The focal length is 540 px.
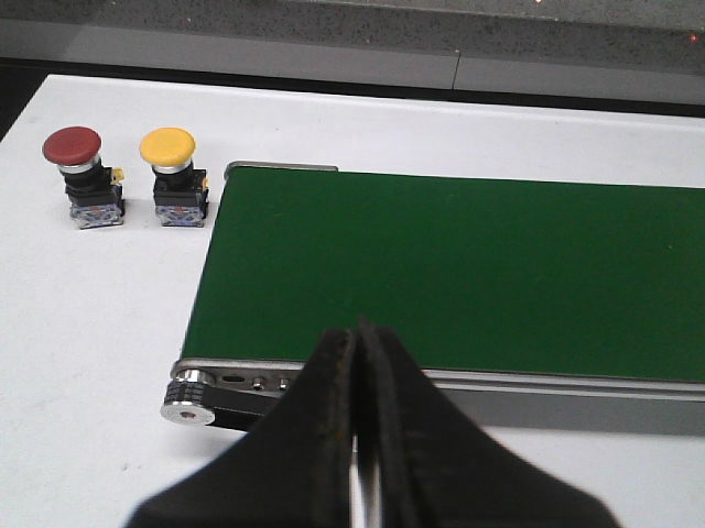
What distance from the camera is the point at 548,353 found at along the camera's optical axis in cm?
30.0

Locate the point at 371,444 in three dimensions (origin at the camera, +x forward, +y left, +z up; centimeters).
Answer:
(9.7, -0.3, -3.7)

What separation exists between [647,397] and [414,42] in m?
0.36

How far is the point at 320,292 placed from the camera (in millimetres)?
320

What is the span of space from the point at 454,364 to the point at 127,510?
0.20 m

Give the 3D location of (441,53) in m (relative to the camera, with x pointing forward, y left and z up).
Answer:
(0.518, -0.084, 0.178)

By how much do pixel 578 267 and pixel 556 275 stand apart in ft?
0.05

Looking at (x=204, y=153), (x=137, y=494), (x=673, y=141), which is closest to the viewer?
(x=137, y=494)

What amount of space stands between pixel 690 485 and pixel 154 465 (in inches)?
12.42

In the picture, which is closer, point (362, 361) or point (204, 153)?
point (362, 361)

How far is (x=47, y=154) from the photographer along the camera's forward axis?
0.37 metres

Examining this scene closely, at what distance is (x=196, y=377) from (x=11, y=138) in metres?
0.35

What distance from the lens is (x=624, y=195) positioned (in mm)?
382

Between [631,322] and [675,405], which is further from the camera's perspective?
[675,405]

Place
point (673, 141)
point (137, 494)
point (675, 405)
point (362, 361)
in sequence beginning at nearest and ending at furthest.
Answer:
point (362, 361), point (137, 494), point (675, 405), point (673, 141)

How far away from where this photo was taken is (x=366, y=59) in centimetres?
53.0

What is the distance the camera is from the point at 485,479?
0.06 m

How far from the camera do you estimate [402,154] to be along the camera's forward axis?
50.1cm

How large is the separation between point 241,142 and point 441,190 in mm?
214

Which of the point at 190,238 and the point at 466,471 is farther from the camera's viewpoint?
the point at 190,238

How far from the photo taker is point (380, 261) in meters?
0.34

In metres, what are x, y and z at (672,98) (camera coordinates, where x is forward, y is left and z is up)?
(0.551, -0.322, 0.143)

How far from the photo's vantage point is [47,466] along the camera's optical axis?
1.025ft
